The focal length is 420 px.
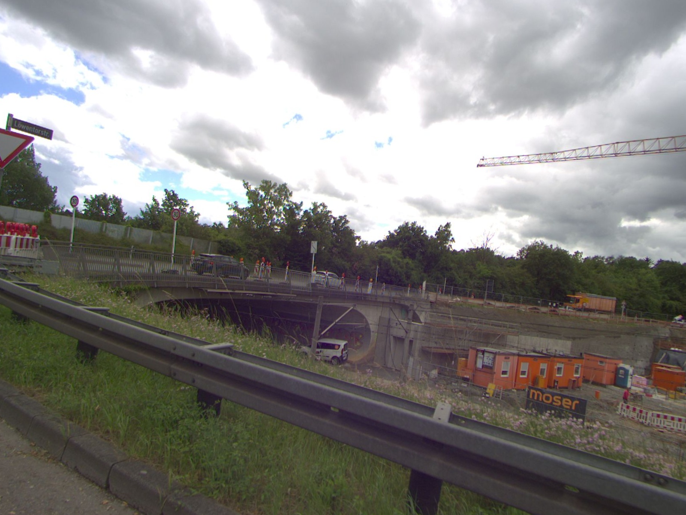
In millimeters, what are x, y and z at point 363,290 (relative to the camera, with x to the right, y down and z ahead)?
(1702, 2665, 35147)

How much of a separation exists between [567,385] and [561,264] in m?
38.8

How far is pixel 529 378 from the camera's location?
34.2m

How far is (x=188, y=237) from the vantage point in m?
43.5

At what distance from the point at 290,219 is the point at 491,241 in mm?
40980

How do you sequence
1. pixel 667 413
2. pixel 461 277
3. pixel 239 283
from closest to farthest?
pixel 239 283 < pixel 667 413 < pixel 461 277

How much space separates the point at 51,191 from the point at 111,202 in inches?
946

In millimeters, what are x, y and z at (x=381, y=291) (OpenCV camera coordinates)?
(3801, 3147, 41063)

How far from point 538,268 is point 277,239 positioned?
164 feet

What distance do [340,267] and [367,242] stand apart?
10.5 meters

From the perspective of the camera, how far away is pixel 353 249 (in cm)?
6044

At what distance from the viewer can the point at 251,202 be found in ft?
156

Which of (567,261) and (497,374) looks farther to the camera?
(567,261)

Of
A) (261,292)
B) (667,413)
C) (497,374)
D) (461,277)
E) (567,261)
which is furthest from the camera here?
(567,261)

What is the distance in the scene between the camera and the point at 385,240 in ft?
226

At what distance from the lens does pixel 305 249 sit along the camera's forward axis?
5138 centimetres

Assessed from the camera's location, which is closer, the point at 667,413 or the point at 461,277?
the point at 667,413

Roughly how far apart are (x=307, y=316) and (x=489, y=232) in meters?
46.9

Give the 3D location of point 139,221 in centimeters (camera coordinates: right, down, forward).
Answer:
(-2140, -362, 4558)

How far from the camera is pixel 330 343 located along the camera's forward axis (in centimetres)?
3503

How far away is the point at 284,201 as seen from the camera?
4984cm

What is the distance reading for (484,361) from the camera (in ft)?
105

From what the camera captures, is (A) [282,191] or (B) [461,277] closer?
(A) [282,191]
